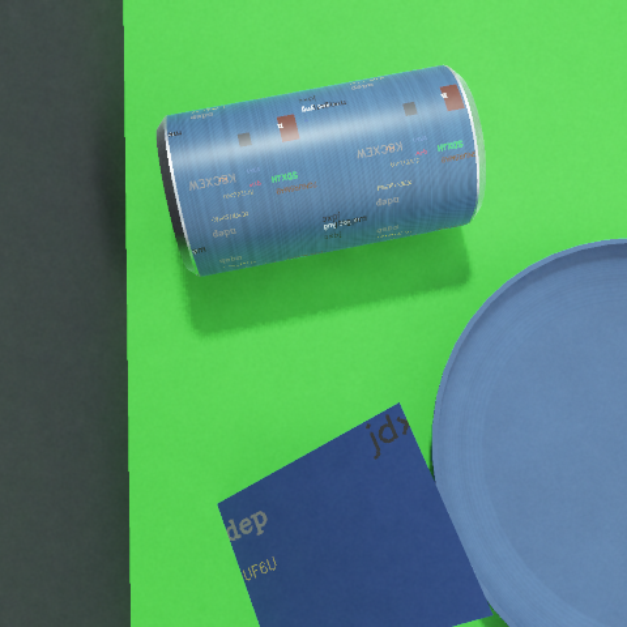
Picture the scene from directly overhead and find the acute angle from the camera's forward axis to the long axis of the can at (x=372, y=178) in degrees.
79
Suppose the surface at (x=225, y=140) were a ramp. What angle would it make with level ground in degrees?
5
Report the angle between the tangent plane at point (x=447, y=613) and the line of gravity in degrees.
44
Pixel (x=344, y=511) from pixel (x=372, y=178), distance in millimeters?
121
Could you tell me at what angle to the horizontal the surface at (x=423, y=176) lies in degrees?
44
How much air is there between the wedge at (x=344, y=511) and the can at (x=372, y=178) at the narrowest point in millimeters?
75
